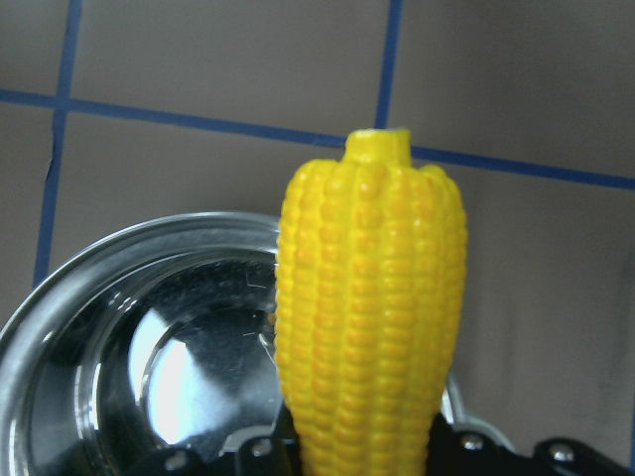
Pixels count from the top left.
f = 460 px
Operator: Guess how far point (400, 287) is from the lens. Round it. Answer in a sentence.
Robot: The picture puts point (400, 287) at a depth of 12cm.
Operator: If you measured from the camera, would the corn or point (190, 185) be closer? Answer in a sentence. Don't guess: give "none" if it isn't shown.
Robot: Looking at the corn and point (190, 185), the camera sits closer to the corn.
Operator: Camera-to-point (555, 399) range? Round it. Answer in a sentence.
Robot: From the viewpoint of this photo, point (555, 399) is 37cm away.
